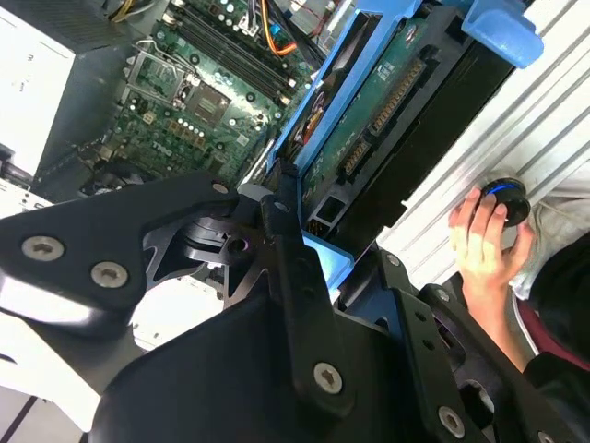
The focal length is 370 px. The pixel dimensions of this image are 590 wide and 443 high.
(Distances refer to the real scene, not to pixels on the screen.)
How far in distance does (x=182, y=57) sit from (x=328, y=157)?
35.2 cm

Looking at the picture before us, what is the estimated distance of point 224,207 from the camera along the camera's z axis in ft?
0.35

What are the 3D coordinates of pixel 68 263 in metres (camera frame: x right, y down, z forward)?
(-0.040, 0.008, 0.065)

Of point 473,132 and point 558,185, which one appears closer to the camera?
point 473,132

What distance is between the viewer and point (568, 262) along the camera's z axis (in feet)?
2.48

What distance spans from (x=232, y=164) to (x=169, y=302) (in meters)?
0.30

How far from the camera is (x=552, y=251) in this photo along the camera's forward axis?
783 millimetres

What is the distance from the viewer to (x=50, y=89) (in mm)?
300

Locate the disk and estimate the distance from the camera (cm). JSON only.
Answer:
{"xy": [387, 102], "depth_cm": 11.1}

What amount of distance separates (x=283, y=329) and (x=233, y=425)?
1.9 centimetres

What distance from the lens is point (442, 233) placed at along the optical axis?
21.58 inches

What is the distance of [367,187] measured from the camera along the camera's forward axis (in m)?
0.12

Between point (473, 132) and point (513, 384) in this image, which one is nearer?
point (513, 384)

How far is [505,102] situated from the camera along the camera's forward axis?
449 mm

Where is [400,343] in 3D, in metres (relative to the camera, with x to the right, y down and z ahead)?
(0.025, 0.029, 0.086)

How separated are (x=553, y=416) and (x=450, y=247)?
50.7cm

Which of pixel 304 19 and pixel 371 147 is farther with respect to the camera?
pixel 304 19

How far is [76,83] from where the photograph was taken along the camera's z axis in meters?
0.31
